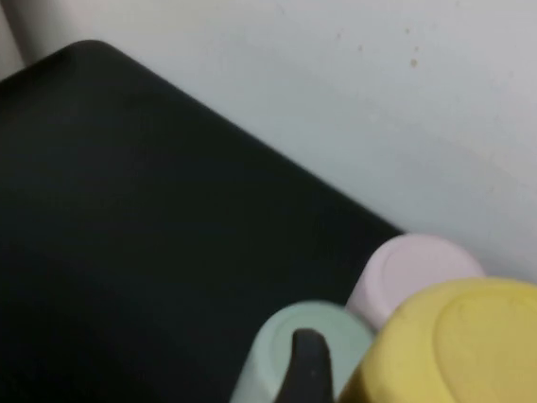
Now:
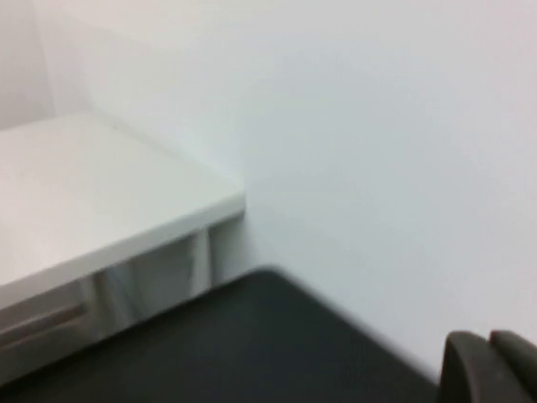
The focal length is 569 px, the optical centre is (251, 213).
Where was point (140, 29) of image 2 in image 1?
out of view
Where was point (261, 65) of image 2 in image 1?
out of view
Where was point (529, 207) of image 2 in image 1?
out of view
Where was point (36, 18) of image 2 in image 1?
out of view
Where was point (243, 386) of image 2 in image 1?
[1, 240]
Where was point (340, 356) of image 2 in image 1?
[161, 175]
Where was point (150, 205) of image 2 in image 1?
out of view
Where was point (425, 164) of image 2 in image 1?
out of view
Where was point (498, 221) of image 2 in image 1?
out of view
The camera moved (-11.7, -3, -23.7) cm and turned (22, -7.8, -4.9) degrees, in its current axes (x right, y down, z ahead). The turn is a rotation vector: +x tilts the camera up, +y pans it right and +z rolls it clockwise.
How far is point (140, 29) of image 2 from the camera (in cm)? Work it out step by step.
In image 1: out of view, so can't triangulate
Depth ≈ 81.8 cm
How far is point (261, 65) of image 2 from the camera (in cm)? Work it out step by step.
In image 1: out of view, so can't triangulate
Depth ≈ 65.0 cm
